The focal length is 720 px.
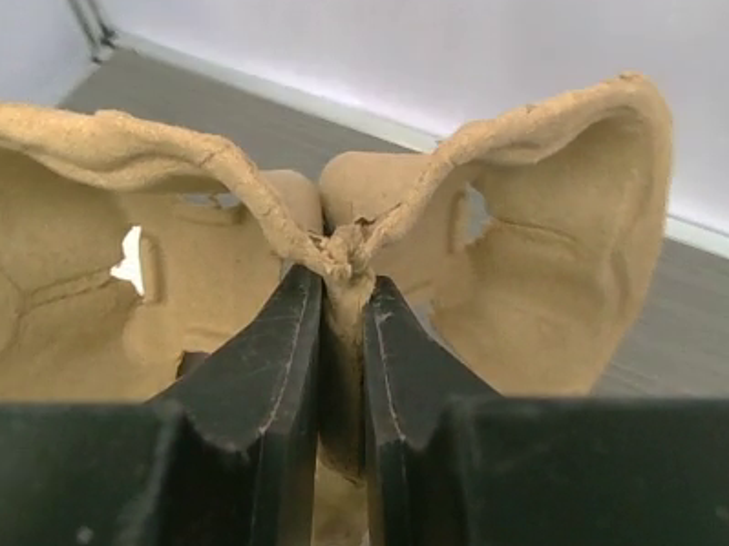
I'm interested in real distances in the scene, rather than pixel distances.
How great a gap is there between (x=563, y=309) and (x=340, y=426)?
76 millimetres

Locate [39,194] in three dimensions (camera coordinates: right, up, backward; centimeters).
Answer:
(-7.2, 1.7, -15.5)

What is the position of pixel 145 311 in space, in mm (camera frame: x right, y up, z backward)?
(-55, -9, -182)

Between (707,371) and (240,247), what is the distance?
552mm

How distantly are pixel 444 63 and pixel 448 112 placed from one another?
0.07 m

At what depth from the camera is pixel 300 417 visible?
3.38 inches

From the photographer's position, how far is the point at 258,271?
0.537ft

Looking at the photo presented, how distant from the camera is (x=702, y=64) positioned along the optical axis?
546 mm

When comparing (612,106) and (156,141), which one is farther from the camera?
(612,106)

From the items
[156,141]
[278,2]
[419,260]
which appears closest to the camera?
[156,141]

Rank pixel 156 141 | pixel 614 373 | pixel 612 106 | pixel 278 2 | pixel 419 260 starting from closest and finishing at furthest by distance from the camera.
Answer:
pixel 156 141, pixel 612 106, pixel 419 260, pixel 614 373, pixel 278 2

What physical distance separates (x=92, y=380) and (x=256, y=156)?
604 mm

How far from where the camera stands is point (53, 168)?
13.7 centimetres

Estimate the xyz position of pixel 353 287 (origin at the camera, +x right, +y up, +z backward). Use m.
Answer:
(-0.002, -0.002, -0.130)

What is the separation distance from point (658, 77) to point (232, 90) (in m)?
0.46

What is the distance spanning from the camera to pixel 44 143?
13.0 cm

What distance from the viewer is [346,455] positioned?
133 millimetres

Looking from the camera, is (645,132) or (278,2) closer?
(645,132)

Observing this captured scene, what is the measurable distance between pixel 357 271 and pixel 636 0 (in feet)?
1.62

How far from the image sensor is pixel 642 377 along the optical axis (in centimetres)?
61.0

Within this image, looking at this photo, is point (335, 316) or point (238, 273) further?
point (238, 273)

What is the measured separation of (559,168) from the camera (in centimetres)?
17.2

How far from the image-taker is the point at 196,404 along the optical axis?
80 mm
